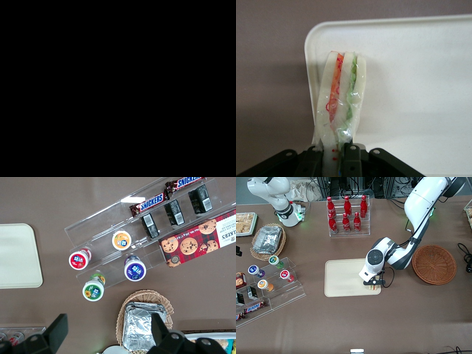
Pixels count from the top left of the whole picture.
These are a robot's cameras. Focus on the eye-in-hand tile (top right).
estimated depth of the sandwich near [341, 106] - 0.129 meters
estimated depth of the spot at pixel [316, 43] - 0.193 meters
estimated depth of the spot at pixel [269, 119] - 0.233 meters
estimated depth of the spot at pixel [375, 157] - 0.104 meters
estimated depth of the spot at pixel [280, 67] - 0.208 meters
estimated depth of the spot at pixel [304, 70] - 0.207 meters
